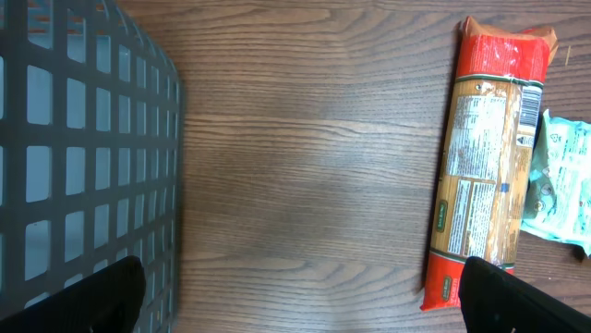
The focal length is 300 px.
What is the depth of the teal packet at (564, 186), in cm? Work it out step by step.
Real span ≈ 12.1 cm
Opposite edges: (555, 241), (575, 121)
Apparent span = √((575 − 555)² + (241 − 121)²) = 122 px
Distance = focal length × real span / apparent span = 300 × 12.1 / 122 = 29.8 cm
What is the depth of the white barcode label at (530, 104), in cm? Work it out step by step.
Real span ≈ 4.2 cm
Opposite edges: (527, 129), (533, 86)
Apparent span = √((533 − 527)² + (129 − 86)²) = 43 px
Distance = focal length × real span / apparent span = 300 × 4.2 / 43 = 29.3 cm
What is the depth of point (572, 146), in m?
0.29
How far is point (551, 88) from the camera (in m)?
0.32
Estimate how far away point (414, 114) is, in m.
0.33
